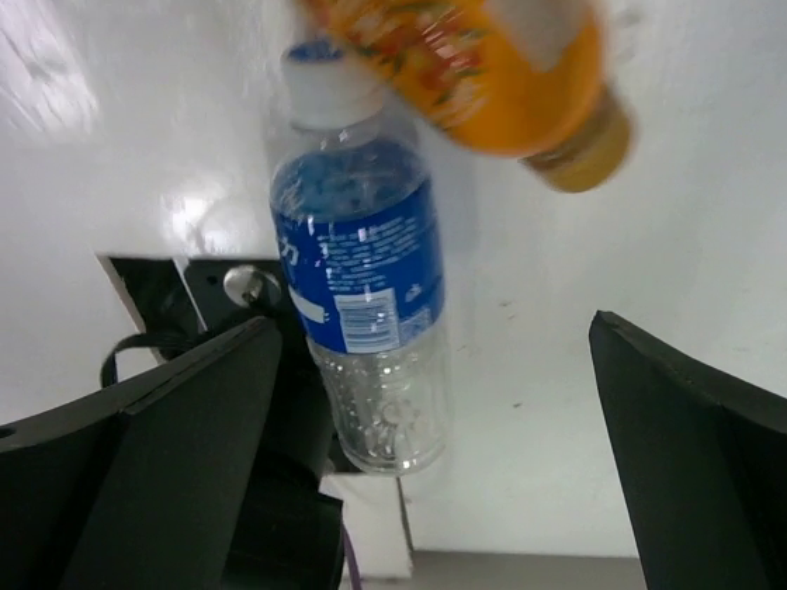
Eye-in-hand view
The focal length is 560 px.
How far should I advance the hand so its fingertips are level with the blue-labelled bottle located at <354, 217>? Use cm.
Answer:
5.1 centimeters.
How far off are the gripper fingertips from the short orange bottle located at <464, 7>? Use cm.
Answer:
8.1 centimeters.
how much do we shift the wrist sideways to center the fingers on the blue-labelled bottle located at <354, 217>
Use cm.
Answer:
Left: 2.8 centimeters.
